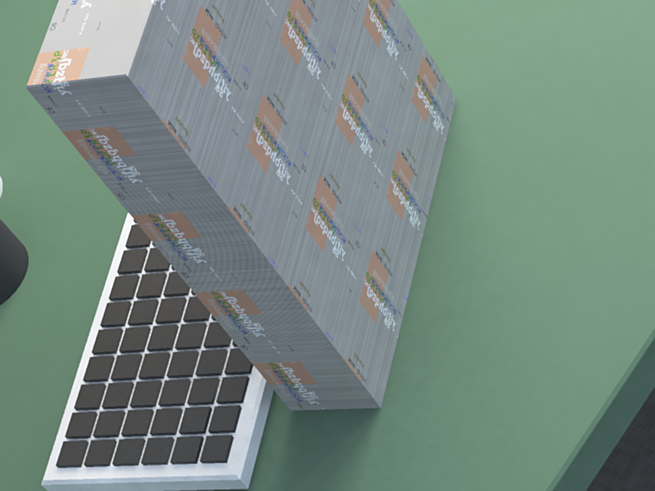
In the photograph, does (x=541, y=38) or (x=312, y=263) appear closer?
(x=312, y=263)

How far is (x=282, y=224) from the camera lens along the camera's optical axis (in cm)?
111.2

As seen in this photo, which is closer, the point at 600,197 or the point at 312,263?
the point at 312,263

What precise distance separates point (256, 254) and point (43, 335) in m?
0.287

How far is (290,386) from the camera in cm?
120.0

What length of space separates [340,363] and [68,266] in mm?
267

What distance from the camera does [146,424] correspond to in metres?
1.240

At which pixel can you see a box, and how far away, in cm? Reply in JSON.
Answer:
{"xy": [265, 165], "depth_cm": 110.0}

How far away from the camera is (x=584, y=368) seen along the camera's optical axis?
3.792 ft

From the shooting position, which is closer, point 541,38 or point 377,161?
point 377,161

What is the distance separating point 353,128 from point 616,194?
6.00 inches

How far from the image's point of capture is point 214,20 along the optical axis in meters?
1.063

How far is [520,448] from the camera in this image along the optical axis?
3.751 ft

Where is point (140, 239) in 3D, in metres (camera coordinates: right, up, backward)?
(-0.113, 0.004, -1.330)

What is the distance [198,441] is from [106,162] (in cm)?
22.1

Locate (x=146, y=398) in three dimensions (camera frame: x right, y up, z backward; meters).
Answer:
(-0.103, -0.087, -1.251)

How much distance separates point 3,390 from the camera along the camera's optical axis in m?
1.328

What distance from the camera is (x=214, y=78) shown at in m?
1.060
